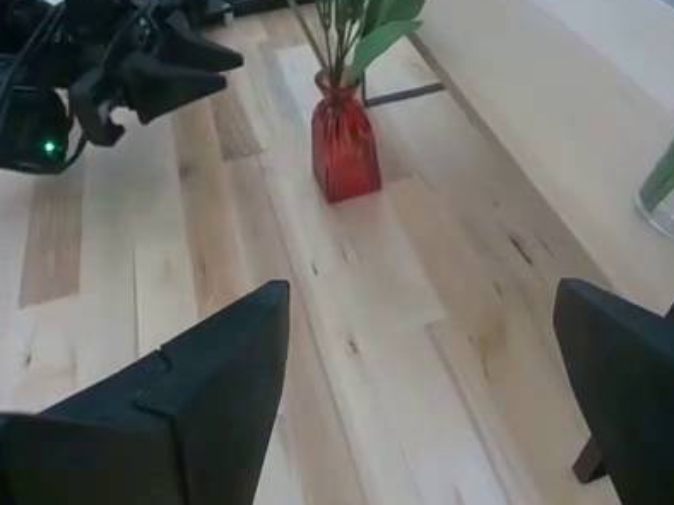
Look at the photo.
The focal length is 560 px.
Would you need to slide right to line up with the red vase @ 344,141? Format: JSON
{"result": false}

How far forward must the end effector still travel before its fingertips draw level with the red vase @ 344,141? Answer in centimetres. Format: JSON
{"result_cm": 35.9}

